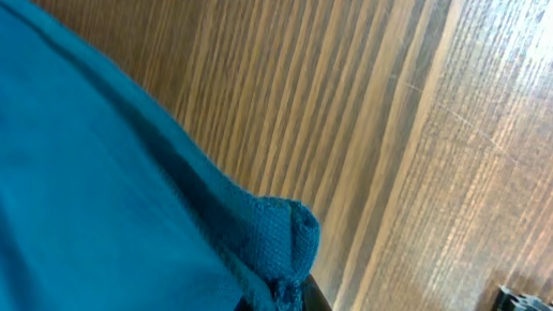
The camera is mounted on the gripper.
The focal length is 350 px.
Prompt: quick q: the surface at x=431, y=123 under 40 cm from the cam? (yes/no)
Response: Yes.

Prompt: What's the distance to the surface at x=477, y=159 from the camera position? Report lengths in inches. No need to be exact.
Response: Approximately 8 in.

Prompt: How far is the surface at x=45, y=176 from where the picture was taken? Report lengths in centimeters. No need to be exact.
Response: Approximately 20 cm.

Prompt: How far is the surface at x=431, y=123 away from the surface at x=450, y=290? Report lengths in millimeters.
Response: Approximately 110 mm.

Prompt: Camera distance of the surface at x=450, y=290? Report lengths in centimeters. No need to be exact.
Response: Approximately 22 cm.

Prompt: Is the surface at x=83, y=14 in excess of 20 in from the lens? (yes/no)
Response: No.

